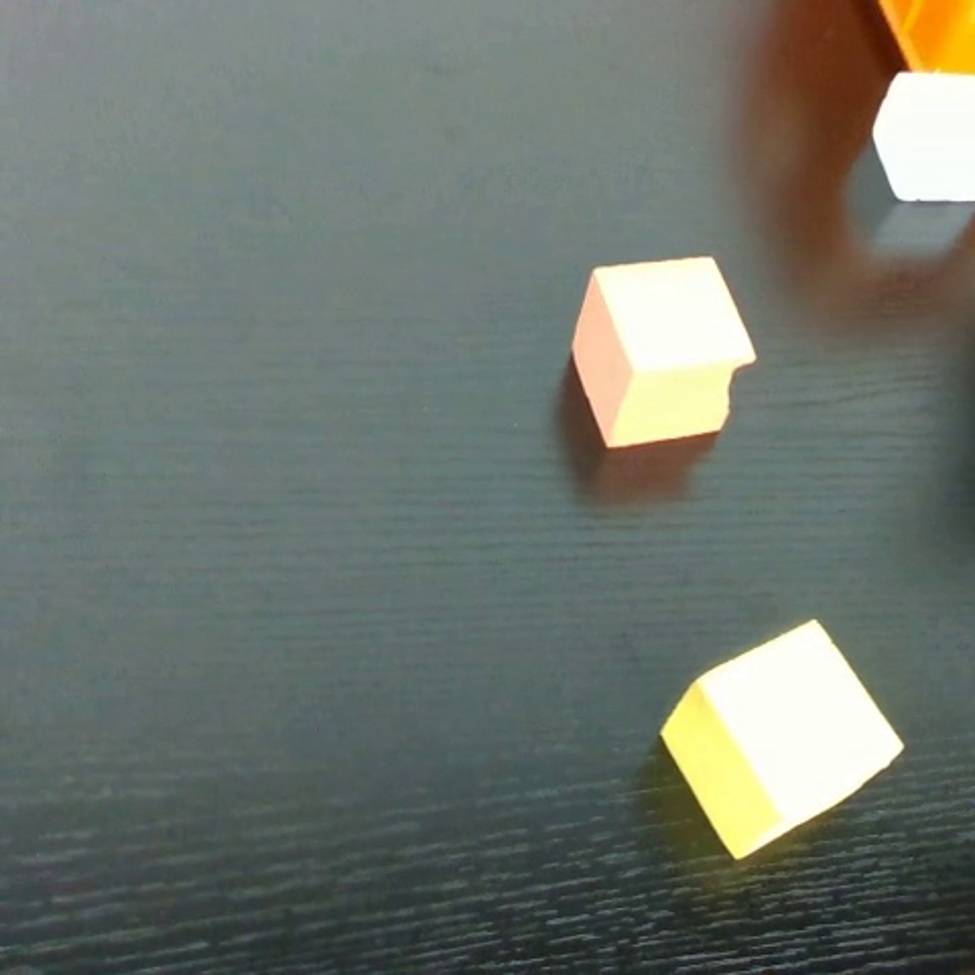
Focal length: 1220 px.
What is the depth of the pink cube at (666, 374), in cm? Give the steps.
Actual span ≈ 5.0 cm
Edge pixels: (650, 262), (676, 437)
Span in pixels = √((676 - 650)² + (437 - 262)²) = 177 px
Depth = focal length × actual span / span in pixels = 1220 × 5.0 / 177 = 34.5 cm
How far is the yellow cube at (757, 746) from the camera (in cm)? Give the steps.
Actual span ≈ 4.8 cm
Edge pixels: (691, 786), (860, 684)
Span in pixels = √((860 - 691)² + (786 - 684)²) = 197 px
Depth = focal length × actual span / span in pixels = 1220 × 4.8 / 197 = 29.7 cm
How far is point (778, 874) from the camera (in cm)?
29.6
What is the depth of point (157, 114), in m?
0.385
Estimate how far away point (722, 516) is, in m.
0.350
